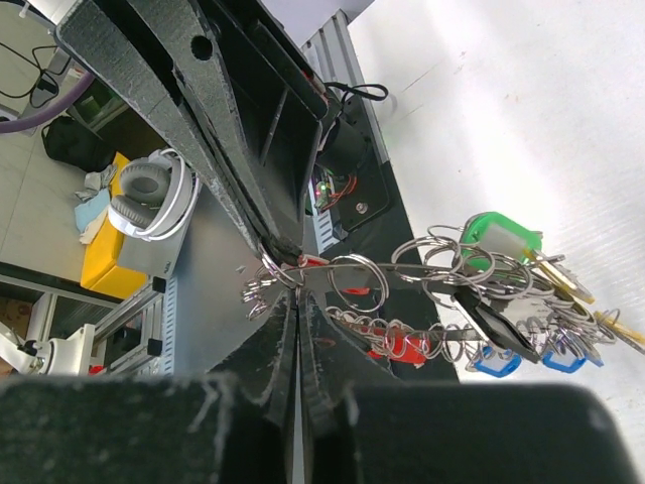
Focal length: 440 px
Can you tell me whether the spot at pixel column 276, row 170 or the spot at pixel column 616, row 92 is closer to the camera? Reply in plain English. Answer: I'd say the spot at pixel column 276, row 170.
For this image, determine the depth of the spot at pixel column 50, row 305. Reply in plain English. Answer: It's 237.2 cm away.
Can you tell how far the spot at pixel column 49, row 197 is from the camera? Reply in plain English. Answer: Its depth is about 250.8 cm.
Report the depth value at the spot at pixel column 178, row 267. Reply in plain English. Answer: Its depth is about 78.2 cm.
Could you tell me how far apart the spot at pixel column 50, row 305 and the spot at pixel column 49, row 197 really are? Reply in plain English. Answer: It comes to 64.4 cm.
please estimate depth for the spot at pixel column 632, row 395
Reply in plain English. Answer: Depth: 29.2 cm.
